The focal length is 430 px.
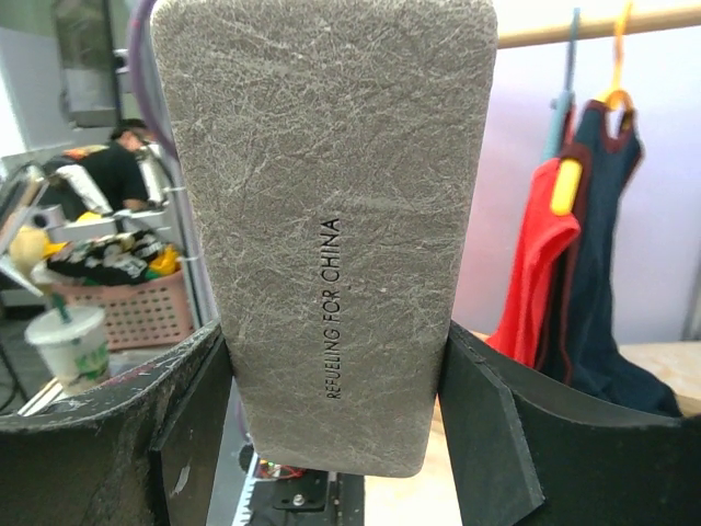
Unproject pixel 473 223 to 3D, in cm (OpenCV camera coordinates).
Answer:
(23.6, -8.4, 82.2)

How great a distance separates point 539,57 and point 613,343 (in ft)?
1.599

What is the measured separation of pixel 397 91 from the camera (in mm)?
86

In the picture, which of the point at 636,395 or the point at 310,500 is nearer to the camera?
the point at 310,500

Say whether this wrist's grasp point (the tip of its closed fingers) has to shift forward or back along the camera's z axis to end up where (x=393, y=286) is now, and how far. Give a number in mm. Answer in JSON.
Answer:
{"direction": "back", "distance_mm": 38}

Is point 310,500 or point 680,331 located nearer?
point 310,500

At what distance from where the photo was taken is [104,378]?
82.1 centimetres

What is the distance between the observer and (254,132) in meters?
0.093

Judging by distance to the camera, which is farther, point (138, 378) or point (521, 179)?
point (521, 179)

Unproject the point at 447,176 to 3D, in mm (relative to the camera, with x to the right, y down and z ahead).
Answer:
(21, -20, 94)

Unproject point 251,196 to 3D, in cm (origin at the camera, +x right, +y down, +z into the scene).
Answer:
(-2.3, -1.6, 10.1)

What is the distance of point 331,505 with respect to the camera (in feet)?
1.862

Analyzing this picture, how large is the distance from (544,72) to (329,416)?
760mm

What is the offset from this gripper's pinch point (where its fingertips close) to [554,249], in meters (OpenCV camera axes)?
(0.190, -0.036, 0.240)

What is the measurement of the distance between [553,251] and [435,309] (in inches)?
12.66

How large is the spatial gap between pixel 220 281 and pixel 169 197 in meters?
0.762

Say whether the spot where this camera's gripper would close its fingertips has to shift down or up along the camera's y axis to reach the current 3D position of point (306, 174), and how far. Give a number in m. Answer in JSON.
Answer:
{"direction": "up", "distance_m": 0.041}

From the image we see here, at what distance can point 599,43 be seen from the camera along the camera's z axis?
0.685 metres

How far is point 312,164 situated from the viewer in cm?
9.5

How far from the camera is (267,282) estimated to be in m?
0.114

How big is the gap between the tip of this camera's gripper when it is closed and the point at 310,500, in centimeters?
51.5

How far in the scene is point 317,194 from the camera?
9.9 centimetres

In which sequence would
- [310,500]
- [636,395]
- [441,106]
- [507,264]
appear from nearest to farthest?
1. [441,106]
2. [310,500]
3. [636,395]
4. [507,264]

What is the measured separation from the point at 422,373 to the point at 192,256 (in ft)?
2.649

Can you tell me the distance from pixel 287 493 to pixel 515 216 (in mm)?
612

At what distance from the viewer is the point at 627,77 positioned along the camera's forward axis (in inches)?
28.34

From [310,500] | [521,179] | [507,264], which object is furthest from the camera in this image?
[507,264]
